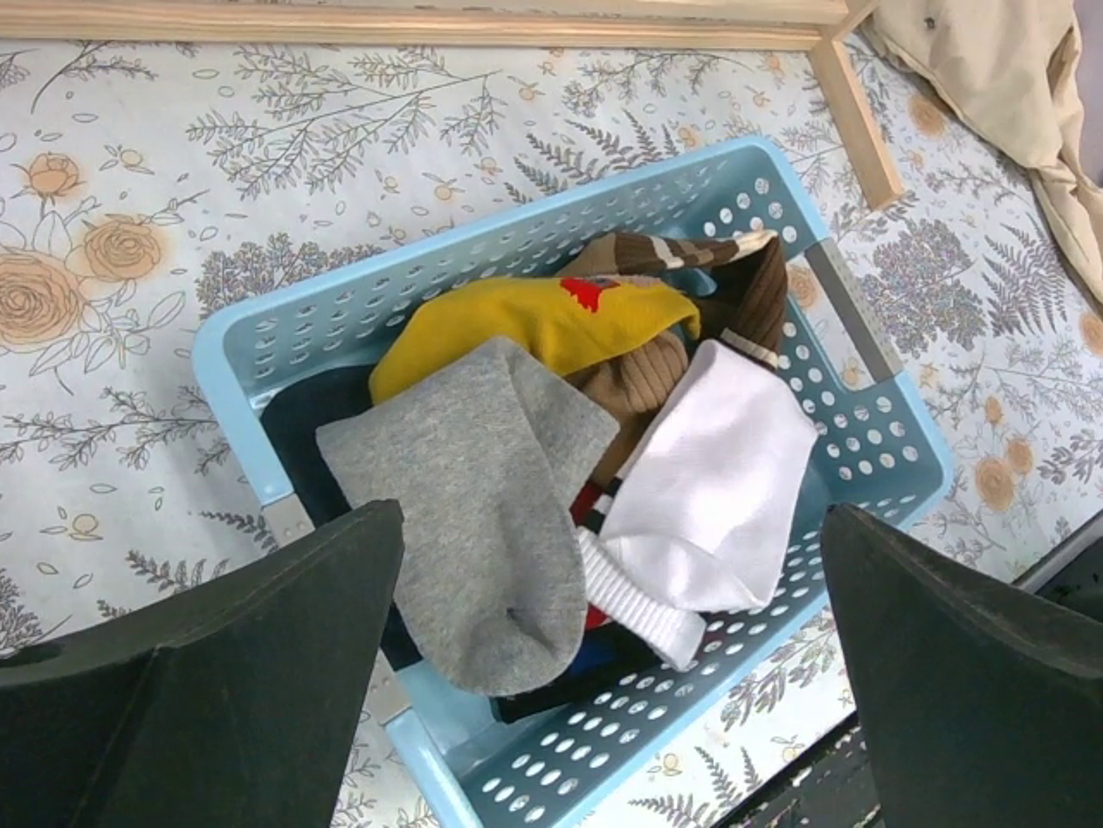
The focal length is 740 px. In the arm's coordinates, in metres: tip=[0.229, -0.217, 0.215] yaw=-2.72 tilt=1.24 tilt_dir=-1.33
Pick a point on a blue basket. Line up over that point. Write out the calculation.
Blue basket: pixel (531, 771)
Spot straight below the gripper: (436, 585)
Error right in the picture ≈ 0.047 m
Error up in the picture ≈ -0.068 m
Picture right, in the arm's axes = (cos(yaw), sin(yaw)) = (cos(-2.72), sin(-2.72)) = (-0.912, -0.409)
Picture up, in the arm's axes = (-sin(yaw), cos(yaw)) = (0.409, -0.912)
Move = error right * picture right + error up * picture up = 0.047 * (-0.912, -0.409) + (-0.068) * (0.409, -0.912) = (-0.071, 0.043) m
Target = tip + move = (0.229, -0.217) + (-0.071, 0.043) = (0.158, -0.174) m
Length of the move = sqrt((-0.071)^2 + 0.043^2) = 0.083 m
Lined up to begin with (within 0.02 m)? 0.083 >= 0.02, so no
